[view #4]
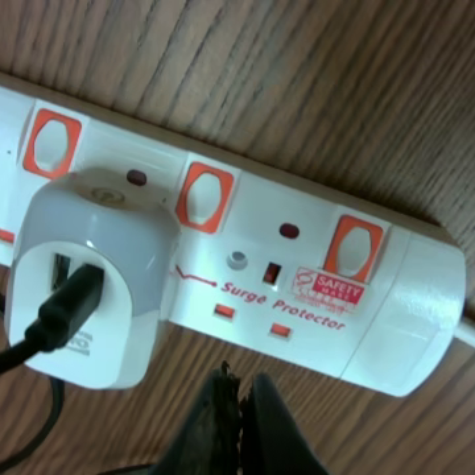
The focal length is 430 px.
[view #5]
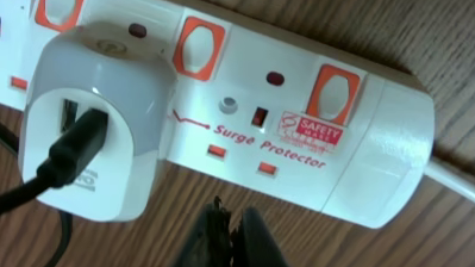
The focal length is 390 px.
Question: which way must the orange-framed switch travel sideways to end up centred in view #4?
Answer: left

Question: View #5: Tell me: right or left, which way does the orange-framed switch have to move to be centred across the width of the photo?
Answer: left

